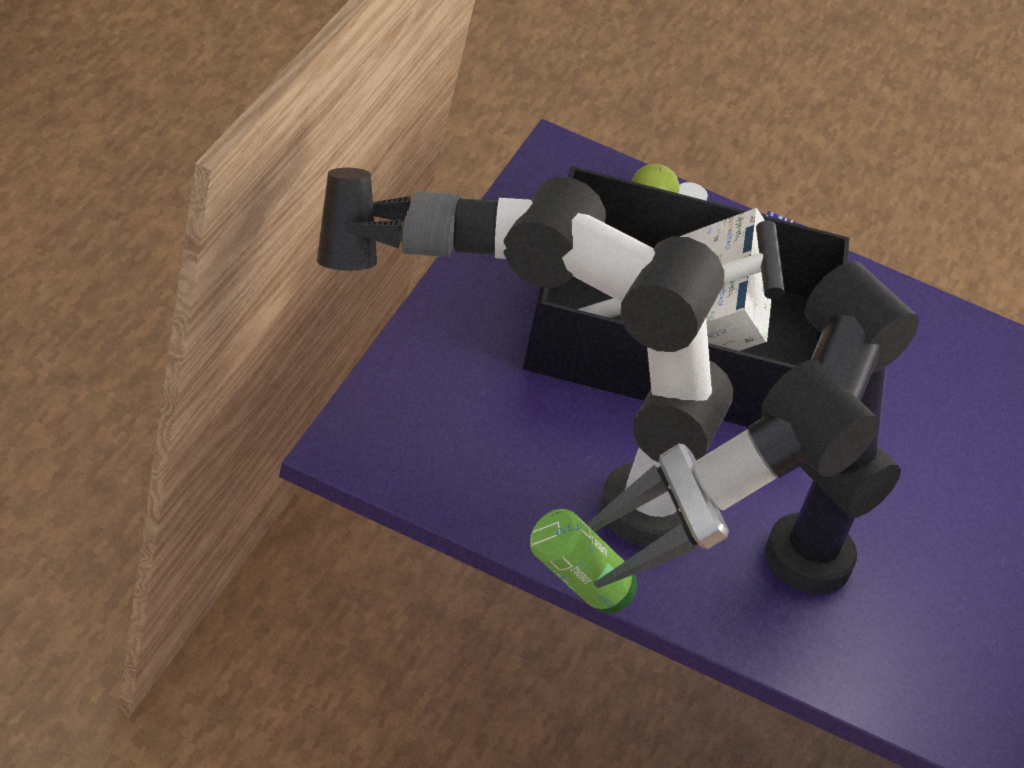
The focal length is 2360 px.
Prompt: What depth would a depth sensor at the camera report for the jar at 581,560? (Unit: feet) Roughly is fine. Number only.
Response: 8

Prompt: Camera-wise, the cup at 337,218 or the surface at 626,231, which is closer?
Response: cup at 337,218

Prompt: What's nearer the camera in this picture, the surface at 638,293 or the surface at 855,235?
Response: surface at 638,293

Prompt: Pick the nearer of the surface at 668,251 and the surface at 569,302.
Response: surface at 668,251

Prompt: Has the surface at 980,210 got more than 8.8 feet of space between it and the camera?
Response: yes

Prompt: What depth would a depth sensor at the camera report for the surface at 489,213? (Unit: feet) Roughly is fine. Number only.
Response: 9

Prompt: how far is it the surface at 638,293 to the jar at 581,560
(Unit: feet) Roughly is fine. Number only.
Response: 1

